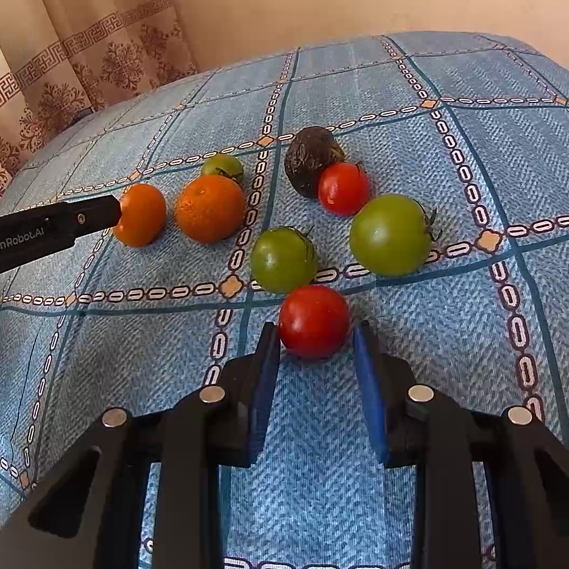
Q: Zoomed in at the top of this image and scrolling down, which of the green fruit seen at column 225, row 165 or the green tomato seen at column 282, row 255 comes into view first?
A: the green fruit
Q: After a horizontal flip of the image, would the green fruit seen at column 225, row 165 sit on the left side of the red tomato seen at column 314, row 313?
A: no
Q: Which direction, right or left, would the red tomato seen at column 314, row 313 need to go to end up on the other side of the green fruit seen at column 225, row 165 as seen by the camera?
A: left
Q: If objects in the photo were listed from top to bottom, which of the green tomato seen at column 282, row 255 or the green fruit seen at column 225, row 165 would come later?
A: the green tomato
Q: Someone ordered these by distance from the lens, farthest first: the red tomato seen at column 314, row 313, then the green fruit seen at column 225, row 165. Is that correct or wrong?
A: wrong
